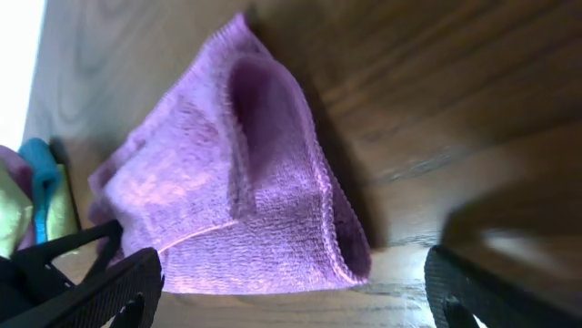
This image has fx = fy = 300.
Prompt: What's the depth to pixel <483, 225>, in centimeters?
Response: Maybe 9.0 cm.

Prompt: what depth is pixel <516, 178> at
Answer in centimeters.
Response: It's roughly 8.2 cm from the lens.

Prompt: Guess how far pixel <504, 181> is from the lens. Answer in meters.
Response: About 0.084 m.

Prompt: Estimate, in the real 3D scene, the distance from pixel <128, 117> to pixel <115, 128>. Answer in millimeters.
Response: ~35 mm

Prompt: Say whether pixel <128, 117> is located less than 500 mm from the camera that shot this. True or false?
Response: True

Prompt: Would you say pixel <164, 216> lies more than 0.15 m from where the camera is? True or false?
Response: True

